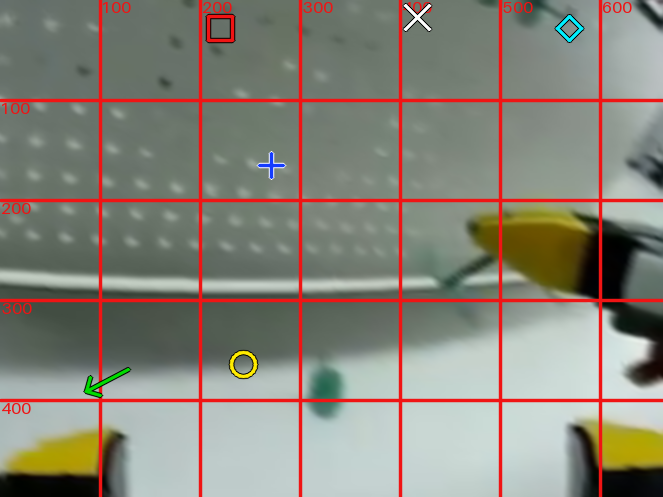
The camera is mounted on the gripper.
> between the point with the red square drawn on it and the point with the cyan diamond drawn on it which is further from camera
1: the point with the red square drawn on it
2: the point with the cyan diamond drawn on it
2: the point with the cyan diamond drawn on it
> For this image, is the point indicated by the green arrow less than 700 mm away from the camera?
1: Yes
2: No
1: Yes
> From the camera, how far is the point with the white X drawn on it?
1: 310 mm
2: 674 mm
1: 310 mm
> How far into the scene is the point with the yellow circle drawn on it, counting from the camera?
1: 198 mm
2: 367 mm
2: 367 mm
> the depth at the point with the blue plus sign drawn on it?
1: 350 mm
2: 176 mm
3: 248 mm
1: 350 mm
